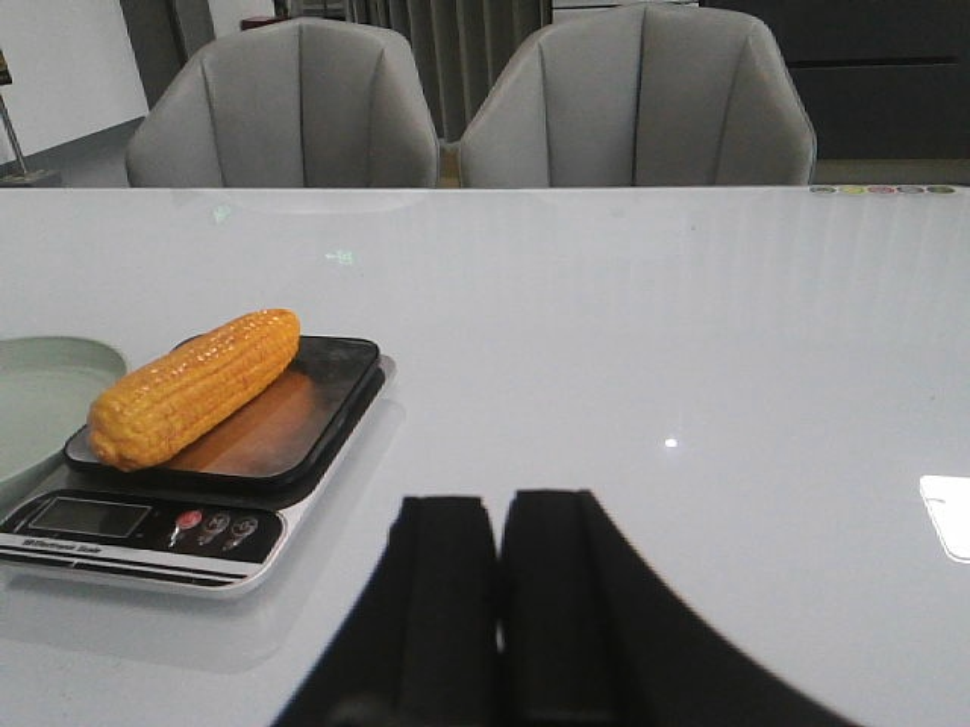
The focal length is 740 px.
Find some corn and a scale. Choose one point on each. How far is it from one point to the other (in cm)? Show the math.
Corn: at (159, 408), depth ≈ 36.1 cm
Scale: at (200, 523), depth ≈ 35.2 cm
Difference in the image plane ≈ 5.8 cm
Depth difference = 36.1 − 35.2 = 0.9 cm
Total distance = √(difference in the image plane² + depth difference²) = √(5.8² + 0.9²) = 5.9 cm
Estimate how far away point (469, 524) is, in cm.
10.6
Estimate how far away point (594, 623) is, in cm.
8.7
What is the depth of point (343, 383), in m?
0.43
